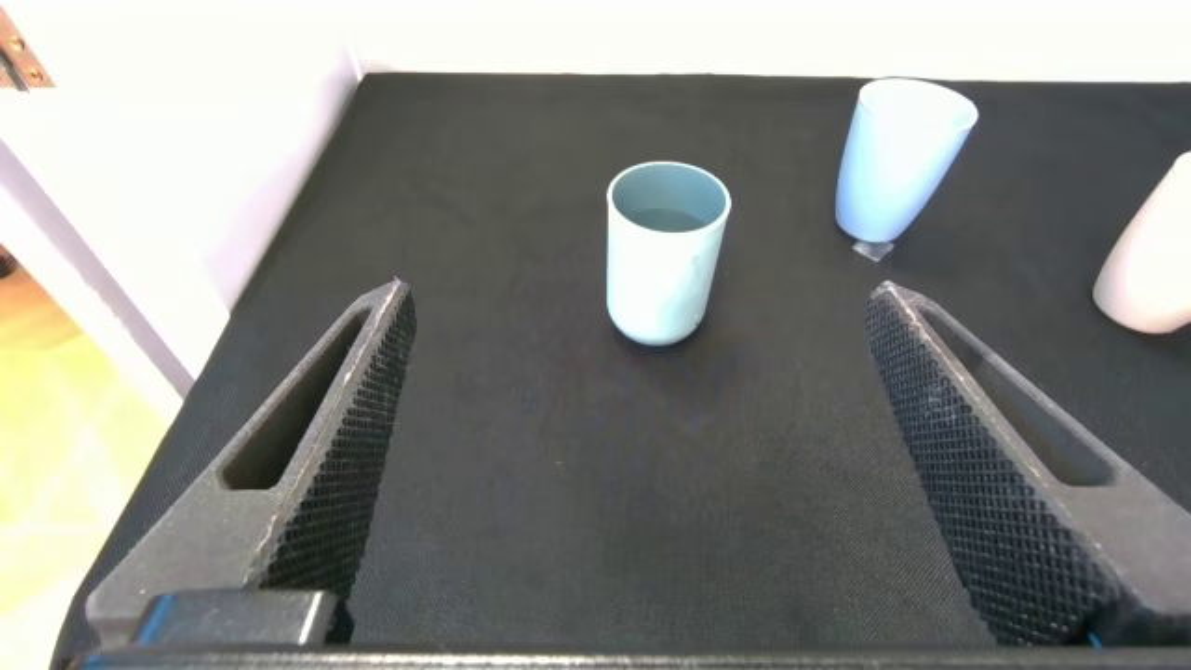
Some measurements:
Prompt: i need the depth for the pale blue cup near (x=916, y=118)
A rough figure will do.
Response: about 44 cm

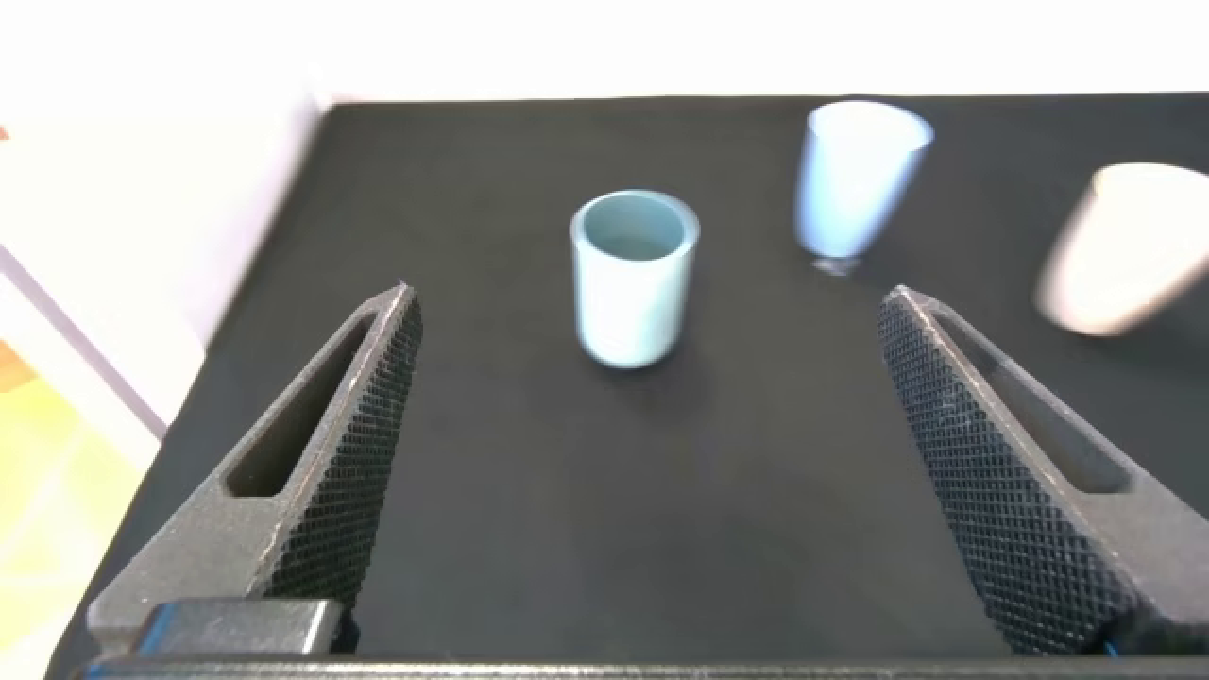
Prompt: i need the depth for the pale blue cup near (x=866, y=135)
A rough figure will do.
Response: about 47 cm

